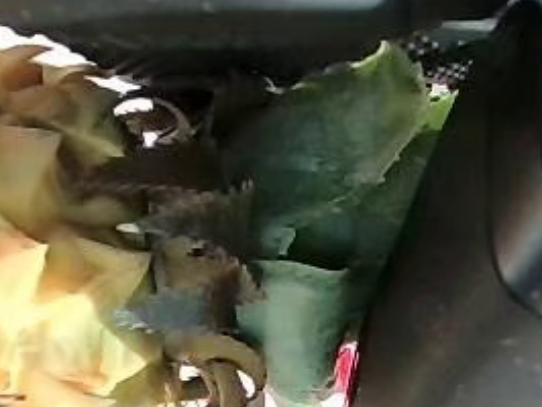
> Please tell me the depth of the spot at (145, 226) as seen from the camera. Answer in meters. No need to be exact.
0.08
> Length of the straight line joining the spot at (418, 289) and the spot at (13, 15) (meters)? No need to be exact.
0.05
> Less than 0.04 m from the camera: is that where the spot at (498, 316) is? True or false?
false
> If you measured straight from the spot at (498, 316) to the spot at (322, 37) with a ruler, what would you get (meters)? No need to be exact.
0.03
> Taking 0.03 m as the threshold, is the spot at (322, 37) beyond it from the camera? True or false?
true
